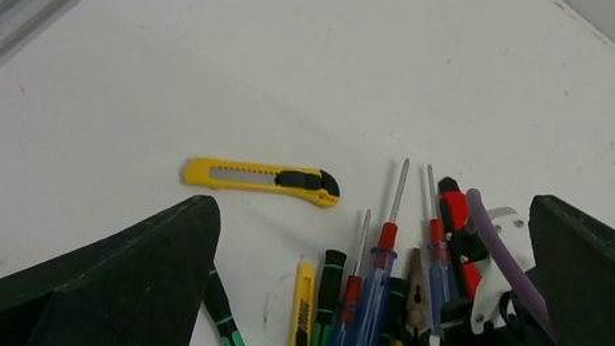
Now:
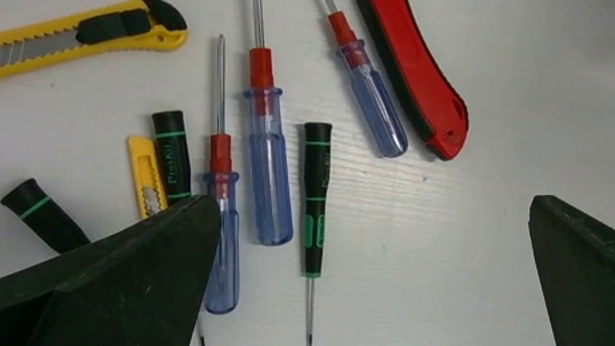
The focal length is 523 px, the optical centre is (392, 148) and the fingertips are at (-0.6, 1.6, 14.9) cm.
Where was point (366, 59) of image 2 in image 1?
[445, 255]
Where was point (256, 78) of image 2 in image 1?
[383, 242]
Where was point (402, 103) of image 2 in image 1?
[460, 293]
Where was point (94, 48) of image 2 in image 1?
[282, 189]
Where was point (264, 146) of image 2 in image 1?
[374, 289]
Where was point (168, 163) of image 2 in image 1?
[325, 287]
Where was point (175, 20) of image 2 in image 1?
[334, 189]
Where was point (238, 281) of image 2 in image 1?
out of view
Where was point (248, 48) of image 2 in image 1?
[383, 222]
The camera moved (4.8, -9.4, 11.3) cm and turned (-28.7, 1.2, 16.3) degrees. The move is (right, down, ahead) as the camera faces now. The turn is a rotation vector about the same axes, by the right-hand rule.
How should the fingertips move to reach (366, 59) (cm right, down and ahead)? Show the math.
In image 1: (445, 255)
Lens distortion: small
Without the rotation = (445, 255) rotated by (28.7, -1.2, -16.3) degrees = (426, -28)
Disparity in y = -28 - 59 = -87 px
Pixels from centre = -28 - 148 = -176 px
Depth = (focal length * move down - pixels from centre * move ahead) / disparity = (523 * (-9.4) - (-176) * 11.3) / (-87) = (-4916.2 - (-1988.8)) / (-87) = -2927.4 / (-87) = 33.6 cm
Right of the camera = (x - centre x) * depth / focal length = (366 - 392) * 33.6 / 523 = -1.7 cm
Down from the camera = (y - centre y) * depth / focal length = (59 - 148) * 33.6 / 523 = -5.7 cm
Offset = (right, down, depth) - fingertips = (-1.7, -5.7, 33.6) - (-0.6, 1.6, 14.9) = (-1.1, -7.3, 18.7) cm
If I closed now, would that point be between the fingertips? no
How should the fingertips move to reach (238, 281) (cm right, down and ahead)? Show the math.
In image 1: out of view, so can't triangulate
Estimated depth: about 30.2 cm
Right of the camera = (x - centre x) * depth / focal length = (238 - 392) * 30.2 / 523 = -8.9 cm
Down from the camera = (y - centre y) * depth / focal length = (281 - 148) * 30.2 / 523 = 7.7 cm
Offset = (right, down, depth) - fingertips = (-8.9, 7.7, 30.2) - (-0.6, 1.6, 14.9) = (-8.3, 6.1, 15.3) cm
If I closed now, would that point be between the fingertips? no
